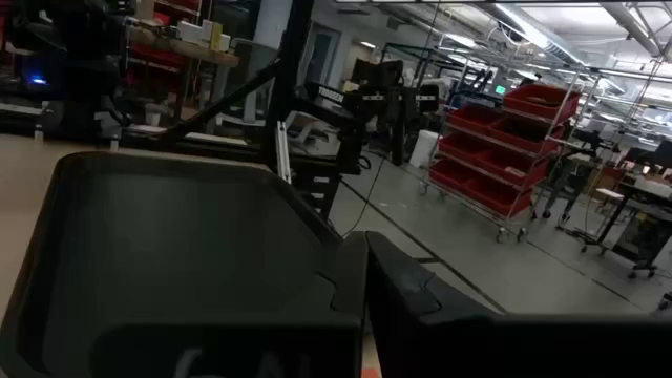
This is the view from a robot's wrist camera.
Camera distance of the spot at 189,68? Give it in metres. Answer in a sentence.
In this image, the depth of the spot at 189,68 is roughly 2.94 metres.
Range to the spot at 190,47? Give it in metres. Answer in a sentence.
The spot at 190,47 sits 1.99 metres from the camera.
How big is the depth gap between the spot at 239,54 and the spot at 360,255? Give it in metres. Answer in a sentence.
In this image, the spot at 239,54 is behind the spot at 360,255 by roughly 2.29 metres.
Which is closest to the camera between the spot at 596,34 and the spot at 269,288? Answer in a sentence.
Of the spot at 596,34 and the spot at 269,288, the lower depth value goes to the spot at 269,288.
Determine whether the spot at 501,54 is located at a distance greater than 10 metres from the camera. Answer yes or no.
No.
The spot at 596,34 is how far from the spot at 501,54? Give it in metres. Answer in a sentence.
The direct distance between the spot at 501,54 and the spot at 596,34 works out to 1.24 metres.
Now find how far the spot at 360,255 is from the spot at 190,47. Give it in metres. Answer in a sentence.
Between the spot at 190,47 and the spot at 360,255, the distance is 2.27 metres.
